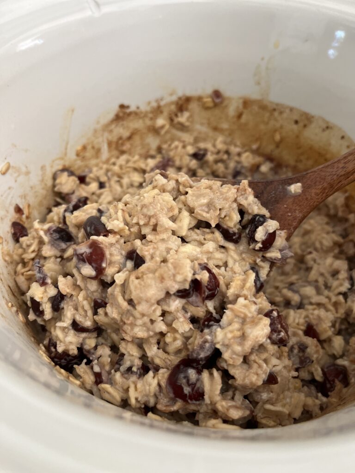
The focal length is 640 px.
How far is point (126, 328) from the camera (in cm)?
21.1
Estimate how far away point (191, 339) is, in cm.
21.5
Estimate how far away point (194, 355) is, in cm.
20.8
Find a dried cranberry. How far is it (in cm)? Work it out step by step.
Position in the image: (186, 382)
Opposite edges: (180, 360), (191, 402)
Apparent size = √((191 − 180)² + (402 − 360)²) = 43 px
Actual size ≈ 1.4 cm
Depth = focal length × actual size ÷ apparent size = 640 × 1.4 ÷ 43 = 20.8 cm
